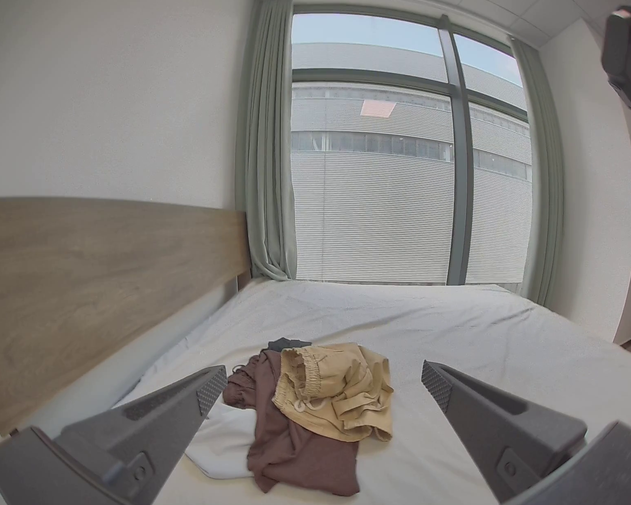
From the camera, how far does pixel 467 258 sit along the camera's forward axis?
1.44m

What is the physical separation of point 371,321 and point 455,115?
180.5 cm

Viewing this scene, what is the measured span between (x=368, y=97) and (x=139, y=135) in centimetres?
159.7

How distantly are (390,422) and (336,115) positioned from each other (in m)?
1.79

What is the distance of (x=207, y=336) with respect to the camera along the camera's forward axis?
2.276 feet

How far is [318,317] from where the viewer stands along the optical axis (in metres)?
0.91

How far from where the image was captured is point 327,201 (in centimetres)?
154.4

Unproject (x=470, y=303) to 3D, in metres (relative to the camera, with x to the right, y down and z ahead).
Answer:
(0.928, 0.296, 1.071)

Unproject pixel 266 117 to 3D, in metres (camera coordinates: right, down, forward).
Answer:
(-0.335, -0.918, 1.282)

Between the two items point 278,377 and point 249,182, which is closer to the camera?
point 278,377

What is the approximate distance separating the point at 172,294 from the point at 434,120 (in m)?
2.09

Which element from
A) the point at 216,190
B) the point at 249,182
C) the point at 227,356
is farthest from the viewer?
the point at 249,182

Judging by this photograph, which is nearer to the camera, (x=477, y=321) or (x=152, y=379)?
(x=152, y=379)

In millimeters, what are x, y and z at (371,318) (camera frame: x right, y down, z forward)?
(253, 295, 911)

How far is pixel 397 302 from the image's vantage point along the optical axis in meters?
1.12

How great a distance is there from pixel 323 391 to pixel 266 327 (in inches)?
19.18

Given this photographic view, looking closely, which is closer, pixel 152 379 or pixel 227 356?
pixel 152 379

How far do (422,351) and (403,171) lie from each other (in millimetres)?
1333

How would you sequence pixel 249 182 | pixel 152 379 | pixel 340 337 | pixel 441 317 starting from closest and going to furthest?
pixel 152 379 → pixel 340 337 → pixel 441 317 → pixel 249 182

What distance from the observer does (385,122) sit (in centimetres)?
145.9

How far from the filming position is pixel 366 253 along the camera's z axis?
1.60 metres

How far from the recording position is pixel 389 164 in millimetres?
1502

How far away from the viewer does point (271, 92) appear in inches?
49.79
